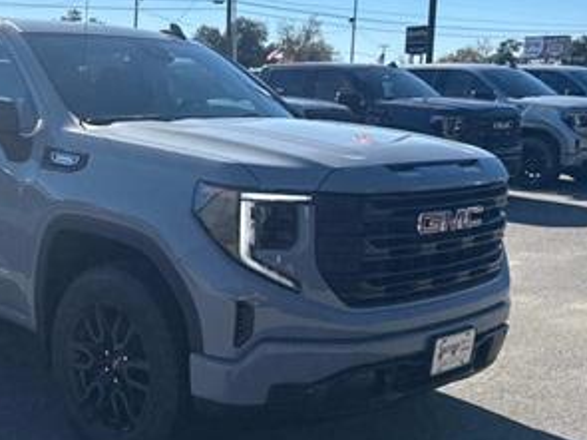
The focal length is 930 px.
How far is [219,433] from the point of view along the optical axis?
13.9ft

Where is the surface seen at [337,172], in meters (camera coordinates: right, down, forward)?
(0.16, -0.18, 3.59)

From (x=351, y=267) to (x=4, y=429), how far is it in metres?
1.88

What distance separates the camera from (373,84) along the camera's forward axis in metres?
13.2

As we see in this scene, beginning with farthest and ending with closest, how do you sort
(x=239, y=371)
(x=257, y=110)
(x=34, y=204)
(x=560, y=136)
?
(x=560, y=136)
(x=257, y=110)
(x=34, y=204)
(x=239, y=371)

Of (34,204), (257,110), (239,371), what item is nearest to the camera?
(239,371)

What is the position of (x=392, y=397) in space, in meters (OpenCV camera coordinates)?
(0.38, 0.70, 3.75)

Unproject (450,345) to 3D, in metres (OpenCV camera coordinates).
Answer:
(0.63, 0.51, 3.93)

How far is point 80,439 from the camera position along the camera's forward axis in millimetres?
4095

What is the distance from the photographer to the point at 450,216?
4.00m

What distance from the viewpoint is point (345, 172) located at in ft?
11.8

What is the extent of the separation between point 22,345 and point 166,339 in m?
2.27

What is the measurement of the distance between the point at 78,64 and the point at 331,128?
51.9 inches

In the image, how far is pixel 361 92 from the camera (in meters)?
13.1

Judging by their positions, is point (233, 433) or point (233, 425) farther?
point (233, 433)

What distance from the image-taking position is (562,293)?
303 inches

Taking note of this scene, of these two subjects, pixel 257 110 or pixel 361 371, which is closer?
pixel 361 371

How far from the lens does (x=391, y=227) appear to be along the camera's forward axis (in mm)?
3727

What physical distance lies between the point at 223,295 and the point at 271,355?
0.92 ft

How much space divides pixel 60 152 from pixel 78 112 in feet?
0.92

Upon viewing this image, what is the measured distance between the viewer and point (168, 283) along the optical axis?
365cm

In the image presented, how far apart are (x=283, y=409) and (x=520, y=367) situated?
2566 mm
